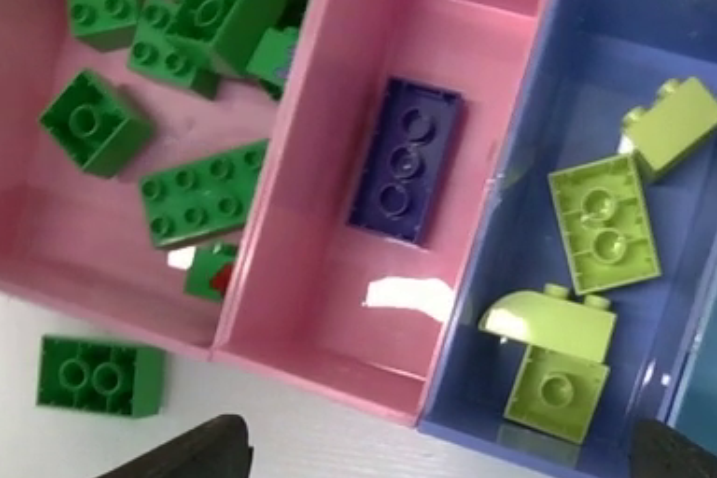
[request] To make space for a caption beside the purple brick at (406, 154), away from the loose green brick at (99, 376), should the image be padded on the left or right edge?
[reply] Right.
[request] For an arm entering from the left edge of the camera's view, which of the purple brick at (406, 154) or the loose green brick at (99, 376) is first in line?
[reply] The loose green brick.
